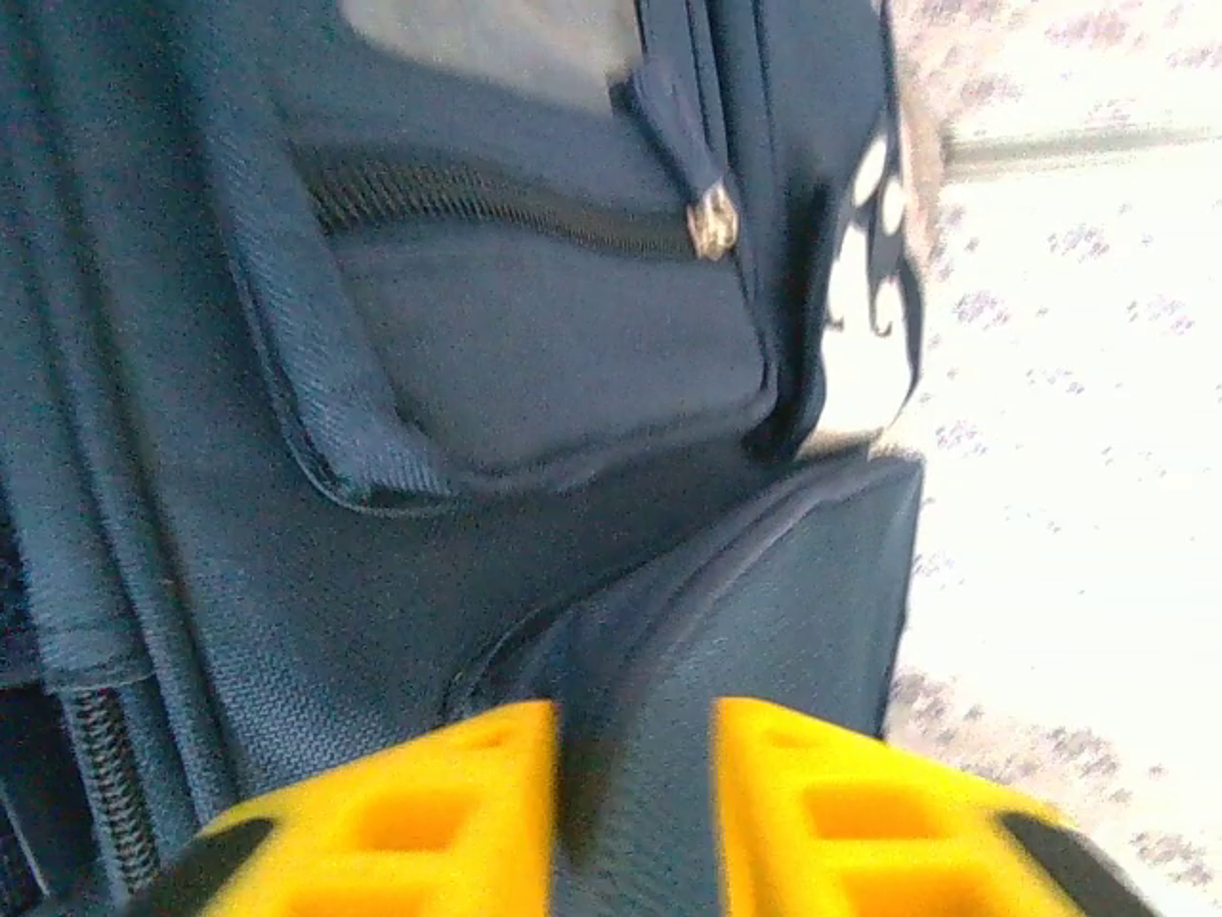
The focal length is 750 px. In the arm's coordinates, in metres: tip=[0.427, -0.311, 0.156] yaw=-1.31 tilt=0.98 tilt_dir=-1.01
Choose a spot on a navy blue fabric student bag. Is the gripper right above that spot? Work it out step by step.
Navy blue fabric student bag: at (573, 381)
Spot straight below the gripper: (589, 725)
Gap right in the image ≈ 0.033 m, ignoring height (the point only appears left of the landing spot because of the viewpoint)
Gap up in the image ≈ 0.040 m
Image right, in the arm's axes = (cos(yaw), sin(yaw)) = (cos(-1.31), sin(-1.31)) = (0.258, -0.966)
Image up, in the arm's axes = (-sin(yaw), cos(yaw)) = (0.966, 0.258)
Move = gap right × image right + gap up × image up = 0.033 × (0.258, -0.966) + 0.040 × (0.966, 0.258) = (0.047, -0.022) m
Target = tip + move = (0.427, -0.311) + (0.047, -0.022) = (0.474, -0.333) m
Distance to move = √(0.047² + (-0.022)²) = 0.052 m
Lined up (within 0.02 m)? 0.052 ≥ 0.02, so no
